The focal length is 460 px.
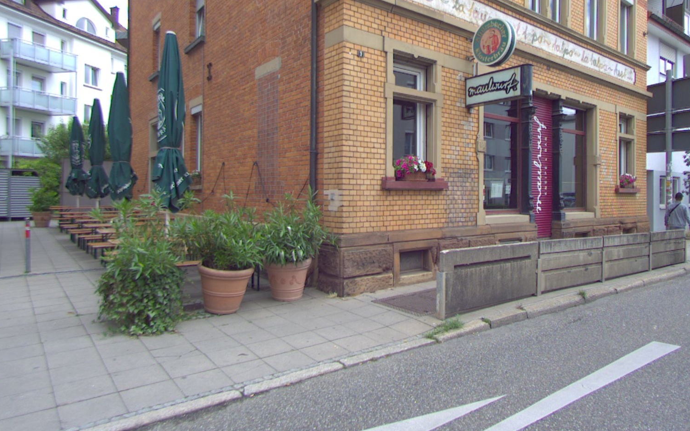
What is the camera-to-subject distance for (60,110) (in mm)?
33633

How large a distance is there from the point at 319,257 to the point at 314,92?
2464 millimetres

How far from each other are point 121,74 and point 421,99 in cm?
639

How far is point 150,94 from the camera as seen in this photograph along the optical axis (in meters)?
15.9

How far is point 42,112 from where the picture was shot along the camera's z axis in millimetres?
34430

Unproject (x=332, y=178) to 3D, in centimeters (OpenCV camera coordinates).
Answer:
(-18, -54, 693)

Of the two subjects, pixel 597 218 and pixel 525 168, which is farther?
pixel 597 218

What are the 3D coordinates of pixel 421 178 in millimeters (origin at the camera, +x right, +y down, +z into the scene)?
(1271, -593, 7477)

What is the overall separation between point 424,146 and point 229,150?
461 centimetres

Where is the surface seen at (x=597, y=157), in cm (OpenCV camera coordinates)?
(643, -140, 1119)

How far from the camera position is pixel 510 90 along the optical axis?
7.38 meters

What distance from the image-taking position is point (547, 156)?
10185mm

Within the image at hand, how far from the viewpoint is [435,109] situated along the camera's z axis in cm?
778

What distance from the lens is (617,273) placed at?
8.26 metres

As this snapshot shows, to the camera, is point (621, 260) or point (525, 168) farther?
point (525, 168)

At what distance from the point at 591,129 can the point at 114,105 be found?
37.1 feet

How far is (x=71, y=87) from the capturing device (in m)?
36.5

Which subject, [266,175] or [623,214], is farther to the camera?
[623,214]

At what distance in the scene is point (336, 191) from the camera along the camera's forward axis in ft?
22.4

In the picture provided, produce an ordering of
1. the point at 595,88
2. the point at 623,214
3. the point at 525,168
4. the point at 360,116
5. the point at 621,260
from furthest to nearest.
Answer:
the point at 623,214, the point at 595,88, the point at 525,168, the point at 621,260, the point at 360,116

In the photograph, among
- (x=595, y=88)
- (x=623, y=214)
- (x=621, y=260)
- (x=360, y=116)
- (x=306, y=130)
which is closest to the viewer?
(x=360, y=116)

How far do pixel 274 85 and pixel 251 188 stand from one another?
82.0 inches

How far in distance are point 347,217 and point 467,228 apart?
265 centimetres
